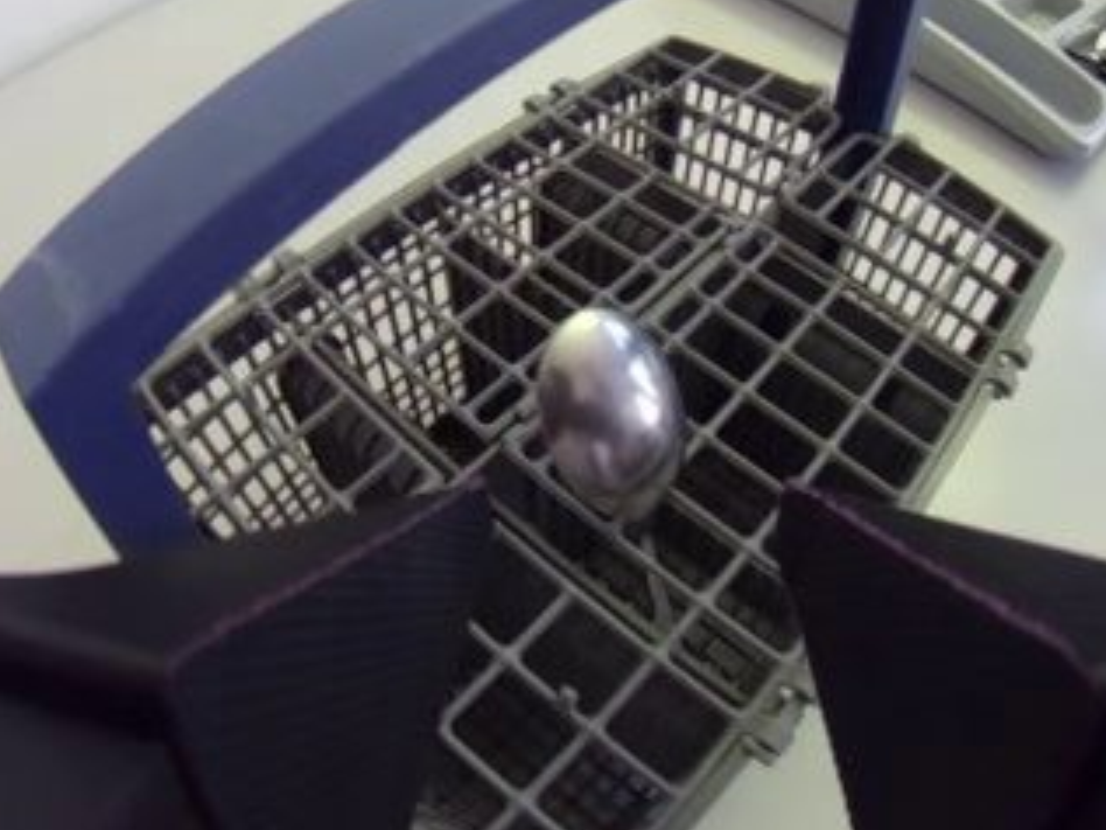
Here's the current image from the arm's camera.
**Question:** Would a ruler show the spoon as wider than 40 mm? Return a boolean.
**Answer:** False

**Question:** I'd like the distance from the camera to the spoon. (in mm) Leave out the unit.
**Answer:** 127

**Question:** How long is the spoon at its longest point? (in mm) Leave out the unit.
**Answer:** 39

